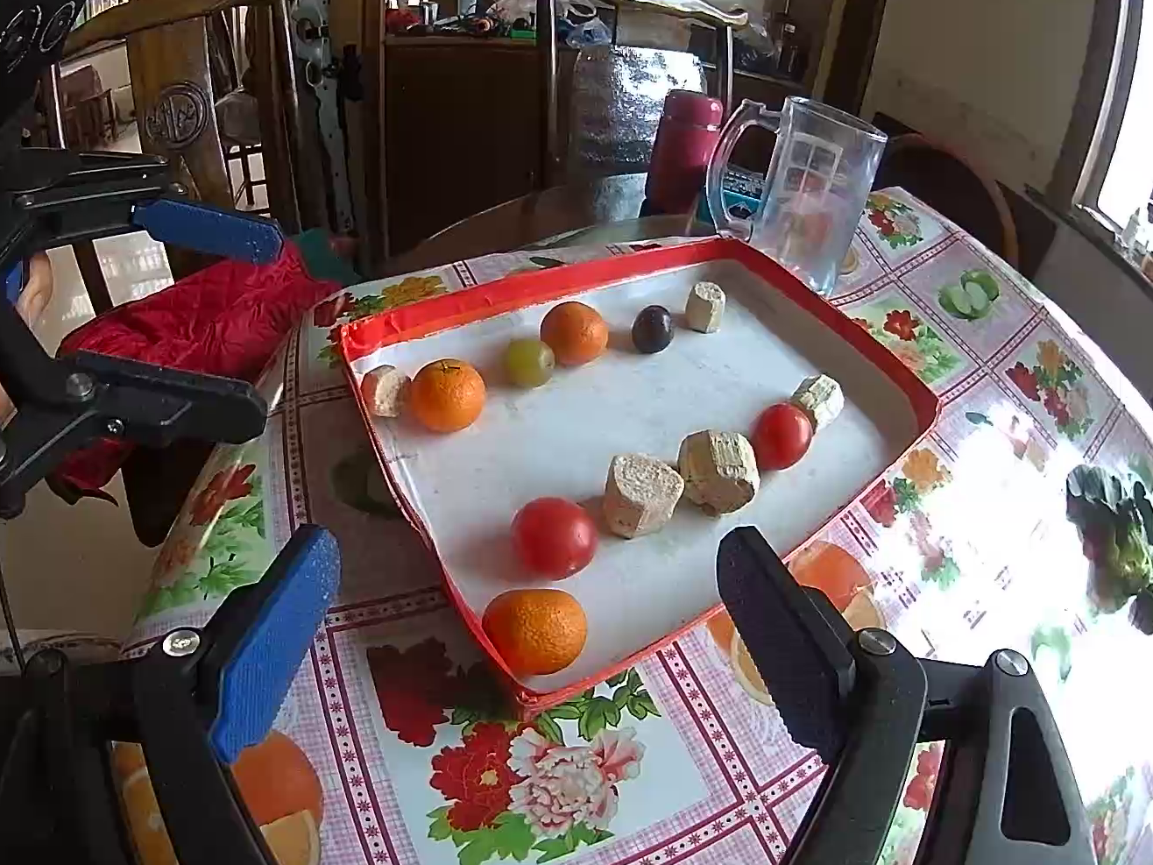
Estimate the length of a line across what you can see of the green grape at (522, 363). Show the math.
Real size ~ 2.7 cm
Opposite edges: (501, 365), (555, 360)
Size in the image = sqrt((555 - 501)**2 + (365 - 360)**2) = 54 px
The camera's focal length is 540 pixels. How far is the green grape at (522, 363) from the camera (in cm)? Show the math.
Distance = focal length * real size / size in the image = 540 * 2.7 / 54 = 27.0 cm
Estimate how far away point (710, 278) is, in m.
0.376
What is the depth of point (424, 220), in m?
1.288
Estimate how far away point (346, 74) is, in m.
1.040
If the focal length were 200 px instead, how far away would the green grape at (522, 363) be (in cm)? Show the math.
Distance = focal length * real size / size in the image = 200 * 2.7 / 54 = 10.0 cm
